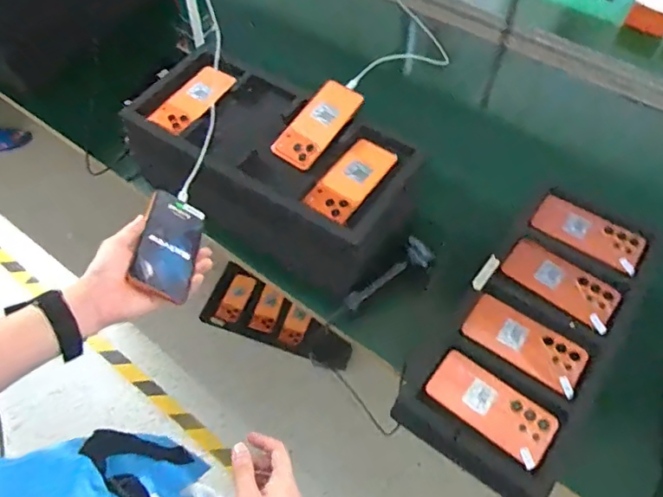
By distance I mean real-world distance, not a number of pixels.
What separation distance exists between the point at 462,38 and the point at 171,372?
1367 mm

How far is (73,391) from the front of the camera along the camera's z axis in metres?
1.44

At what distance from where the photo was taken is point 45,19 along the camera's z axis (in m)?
1.17

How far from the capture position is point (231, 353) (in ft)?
5.16

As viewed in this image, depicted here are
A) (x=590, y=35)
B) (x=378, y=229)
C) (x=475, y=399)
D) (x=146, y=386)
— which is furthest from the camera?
(x=146, y=386)

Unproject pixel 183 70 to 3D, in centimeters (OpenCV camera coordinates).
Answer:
(-26.1, -31.4, 93.0)

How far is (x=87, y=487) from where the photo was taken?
40.0 centimetres

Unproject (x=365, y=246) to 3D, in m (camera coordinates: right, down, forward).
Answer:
(0.058, -0.004, 0.913)

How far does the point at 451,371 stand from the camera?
2.466 feet

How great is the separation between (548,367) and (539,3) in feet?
3.36

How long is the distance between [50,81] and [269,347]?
35.90 inches

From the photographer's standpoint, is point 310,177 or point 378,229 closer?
point 310,177

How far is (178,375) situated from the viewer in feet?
5.02

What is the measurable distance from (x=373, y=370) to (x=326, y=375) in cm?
13.7

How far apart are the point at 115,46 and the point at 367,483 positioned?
1.25 meters

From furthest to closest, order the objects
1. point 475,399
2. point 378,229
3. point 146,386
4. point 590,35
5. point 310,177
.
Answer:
point 146,386
point 590,35
point 378,229
point 310,177
point 475,399

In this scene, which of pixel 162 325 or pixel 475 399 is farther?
pixel 162 325

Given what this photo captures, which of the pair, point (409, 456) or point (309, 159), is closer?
point (309, 159)

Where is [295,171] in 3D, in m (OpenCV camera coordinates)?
(-0.056, -0.121, 0.824)

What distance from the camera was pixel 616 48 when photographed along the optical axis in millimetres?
1296

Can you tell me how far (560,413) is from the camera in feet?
2.35

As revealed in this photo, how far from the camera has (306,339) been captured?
1550 millimetres

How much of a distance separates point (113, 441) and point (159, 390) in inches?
36.90
